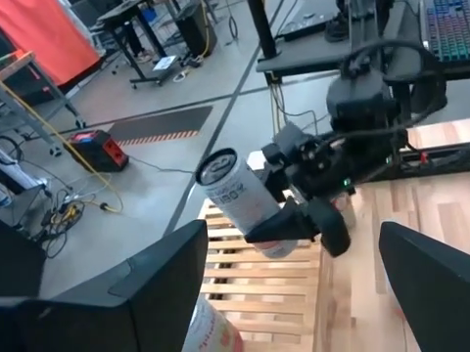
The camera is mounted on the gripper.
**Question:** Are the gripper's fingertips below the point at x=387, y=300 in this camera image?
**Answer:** No.

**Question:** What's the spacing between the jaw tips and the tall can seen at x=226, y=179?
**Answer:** The gap is 0.228 metres.

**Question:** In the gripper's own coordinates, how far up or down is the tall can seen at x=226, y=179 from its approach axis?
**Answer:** Go 0.058 metres down.

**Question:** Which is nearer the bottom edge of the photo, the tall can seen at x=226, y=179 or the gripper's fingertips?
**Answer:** The gripper's fingertips are closer to the bottom edge than the tall can seen at x=226, y=179.

